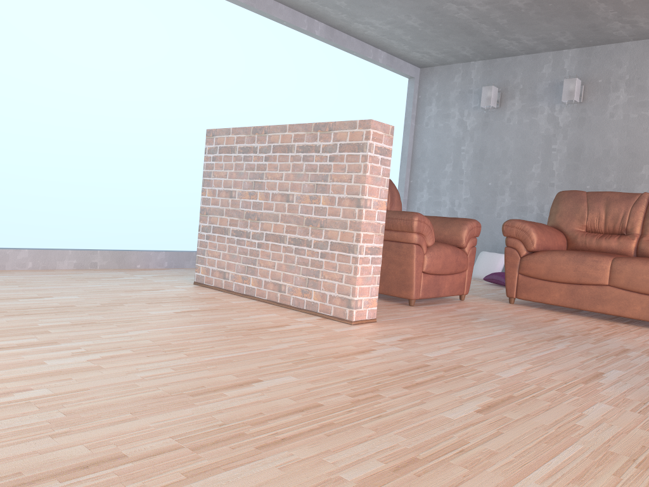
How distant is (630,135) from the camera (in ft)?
17.6

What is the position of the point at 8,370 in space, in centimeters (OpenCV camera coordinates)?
(-95, 38, 170)

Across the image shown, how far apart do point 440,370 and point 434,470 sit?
0.90 m

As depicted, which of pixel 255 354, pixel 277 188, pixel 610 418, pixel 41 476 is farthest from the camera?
pixel 277 188

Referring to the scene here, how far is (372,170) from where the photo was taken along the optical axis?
2.90 m

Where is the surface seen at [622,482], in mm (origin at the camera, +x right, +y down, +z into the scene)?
(685, 551, 1295)

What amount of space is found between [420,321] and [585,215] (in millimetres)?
2265

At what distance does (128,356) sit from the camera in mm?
1956

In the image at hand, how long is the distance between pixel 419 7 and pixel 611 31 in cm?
181

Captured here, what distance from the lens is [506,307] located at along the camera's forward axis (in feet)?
13.4

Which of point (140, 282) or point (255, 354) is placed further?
point (140, 282)

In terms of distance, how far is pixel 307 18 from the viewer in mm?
5483

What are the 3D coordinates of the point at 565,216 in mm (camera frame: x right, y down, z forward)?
(2031, -227, 4747)

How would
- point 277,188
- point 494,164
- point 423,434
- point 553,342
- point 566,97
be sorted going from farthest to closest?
point 494,164 > point 566,97 > point 277,188 > point 553,342 > point 423,434

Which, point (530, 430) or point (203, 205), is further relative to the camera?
point (203, 205)

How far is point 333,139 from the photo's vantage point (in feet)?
9.91

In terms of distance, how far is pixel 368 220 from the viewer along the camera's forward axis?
9.56ft

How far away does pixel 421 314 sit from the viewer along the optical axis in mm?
3454

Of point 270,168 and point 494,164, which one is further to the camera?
point 494,164

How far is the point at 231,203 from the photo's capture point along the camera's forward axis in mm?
3596

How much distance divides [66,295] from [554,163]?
15.9 feet

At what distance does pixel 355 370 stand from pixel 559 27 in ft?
14.7

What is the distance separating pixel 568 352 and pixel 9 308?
263 cm
